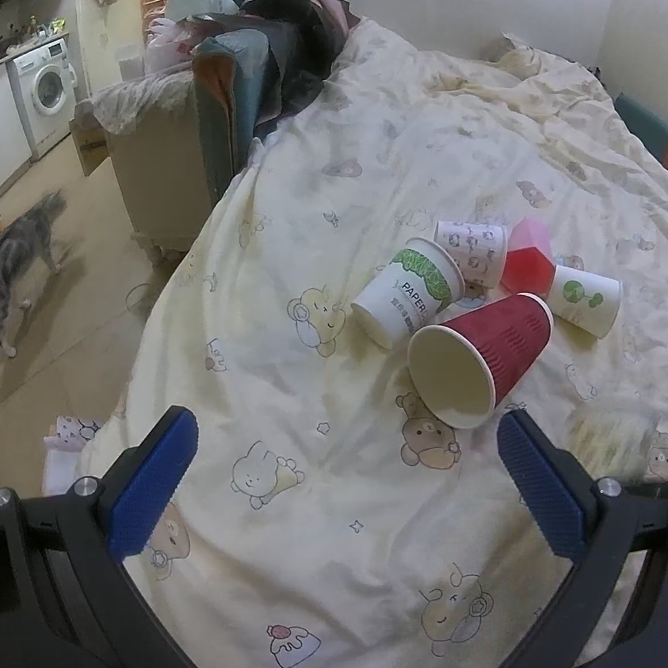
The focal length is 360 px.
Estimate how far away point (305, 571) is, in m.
0.158
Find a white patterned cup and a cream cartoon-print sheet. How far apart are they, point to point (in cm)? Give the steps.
White patterned cup: pixel (474, 251), depth ≈ 33.5 cm
Cream cartoon-print sheet: pixel (344, 487), depth ≈ 22.7 cm
Difference in the image plane ≈ 22.4 cm
Depth difference = 33.5 - 22.7 = 10.8 cm
Straight-line distance = √(difference in the image plane² + depth difference²) = √(22.4² + 10.8²) = 24.9 cm
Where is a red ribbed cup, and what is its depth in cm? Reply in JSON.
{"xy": [483, 363], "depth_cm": 22.2}
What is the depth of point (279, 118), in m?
0.565
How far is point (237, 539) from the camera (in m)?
0.167
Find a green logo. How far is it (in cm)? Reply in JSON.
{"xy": [586, 297], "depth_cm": 31.3}
